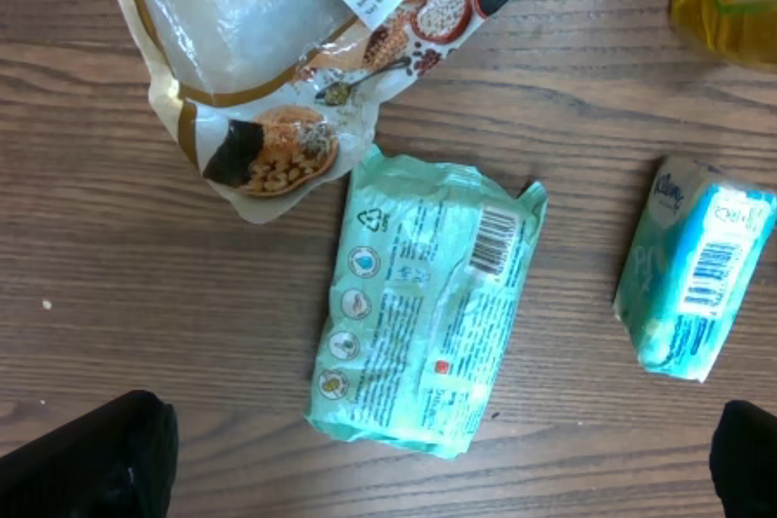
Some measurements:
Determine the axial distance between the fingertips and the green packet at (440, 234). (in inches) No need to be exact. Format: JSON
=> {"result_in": 5}
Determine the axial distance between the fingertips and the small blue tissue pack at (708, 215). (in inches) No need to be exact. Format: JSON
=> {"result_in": 4}
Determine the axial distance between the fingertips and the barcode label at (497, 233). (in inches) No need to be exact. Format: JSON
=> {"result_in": 5}
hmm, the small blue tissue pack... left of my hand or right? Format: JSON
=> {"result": "right"}
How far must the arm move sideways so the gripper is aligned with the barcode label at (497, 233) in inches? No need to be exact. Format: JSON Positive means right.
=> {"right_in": 1}
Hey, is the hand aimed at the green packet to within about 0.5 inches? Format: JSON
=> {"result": false}
